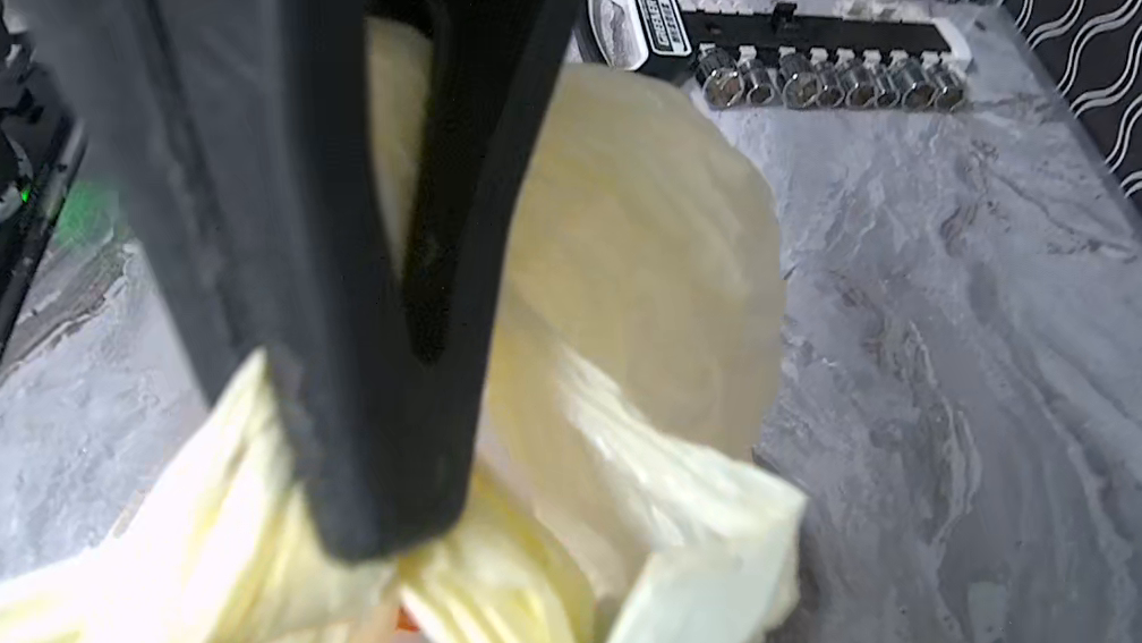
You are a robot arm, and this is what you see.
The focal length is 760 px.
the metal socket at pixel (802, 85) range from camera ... 575 mm
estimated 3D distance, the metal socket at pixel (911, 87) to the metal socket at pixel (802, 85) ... 84 mm
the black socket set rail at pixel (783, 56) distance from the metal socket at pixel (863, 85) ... 63 mm
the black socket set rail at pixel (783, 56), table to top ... 21 mm
